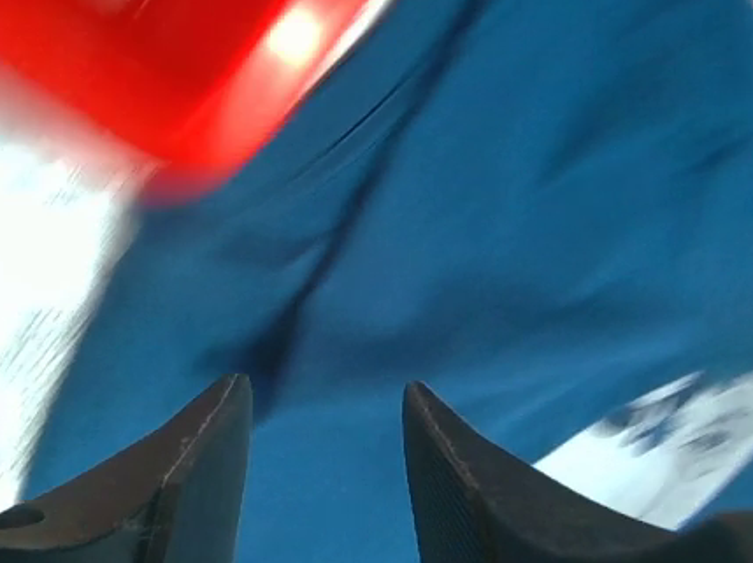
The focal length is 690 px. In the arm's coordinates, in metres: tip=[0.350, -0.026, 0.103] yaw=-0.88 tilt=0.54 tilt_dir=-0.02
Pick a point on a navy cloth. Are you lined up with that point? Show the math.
Navy cloth: pixel (548, 206)
Going straight down, the gripper lands at: (228, 255)
Offset right in the image ≈ 0.117 m
Offset up in the image ≈ 0.005 m
Image right, in the arm's axes = (cos(yaw), sin(yaw)) = (cos(-0.88), sin(-0.88)) = (0.637, -0.771)
Image up, in the arm's axes = (-sin(yaw), cos(yaw)) = (0.771, 0.637)
Move = offset right * image right + offset up * image up = 0.117 * (0.637, -0.771) + 0.005 * (0.771, 0.637) = (0.078, -0.087) m
Target = tip + move = (0.350, -0.026) + (0.078, -0.087) = (0.428, -0.113) m
Distance to move = sqrt(0.078^2 + (-0.087)^2) = 0.117 m
Lined up (within 0.02 m)? 0.117 >= 0.02, so no
